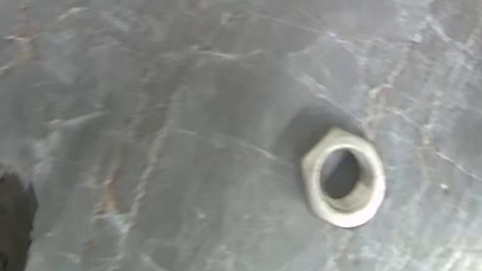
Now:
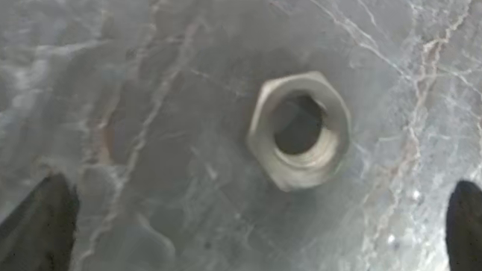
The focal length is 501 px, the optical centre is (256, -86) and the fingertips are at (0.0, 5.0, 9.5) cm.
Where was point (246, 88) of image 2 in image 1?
[225, 140]
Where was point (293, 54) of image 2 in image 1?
[262, 108]
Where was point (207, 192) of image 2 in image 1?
[197, 230]
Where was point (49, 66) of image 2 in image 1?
[62, 136]
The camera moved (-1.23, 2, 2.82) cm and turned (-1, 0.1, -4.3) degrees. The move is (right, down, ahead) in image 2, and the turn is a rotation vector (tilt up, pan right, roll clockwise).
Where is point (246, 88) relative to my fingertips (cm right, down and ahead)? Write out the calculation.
In image 1: (225, 140)
Lens distortion: small, but non-square pixels can throw off triangulation
Depth by eye ≈ 12.5 cm
Right of the camera ≈ -0.2 cm
Down from the camera ≈ 4.0 cm
From the fingertips = (right, down, depth) − fingertips = (-0.2, 4.0, 12.5) − (0.0, 5.0, 9.5) = (-0.2, -1.0, 3.0) cm
Between the fingers? no
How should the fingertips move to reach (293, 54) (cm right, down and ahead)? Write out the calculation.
In image 1: (262, 108)
Lens distortion: small
Corrected for the turn = (262, 108) rotated by (1, -0.1, 4.3) degrees = (247, 98)
Shift in x = 247 − 293 = -46 px
Pixels from centre = 247 − 256 = -9 px
Depth = (focal length × move right − pixels from centre × move ahead) / shift = (501 × (-1.23) − (-9) × 2.82) / (-46) = (-616.23 − (-25.38)) / (-46) = -590.85 / (-46) = 12.8 cm
Right of the camera ≈ 0.9 cm
Down from the camera ≈ 3.3 cm
From the fingertips = (right, down, depth) − fingertips = (0.9, 3.3, 12.8) − (0.0, 5.0, 9.5) = (0.9, -1.7, 3.3) cm
Between the fingers? no
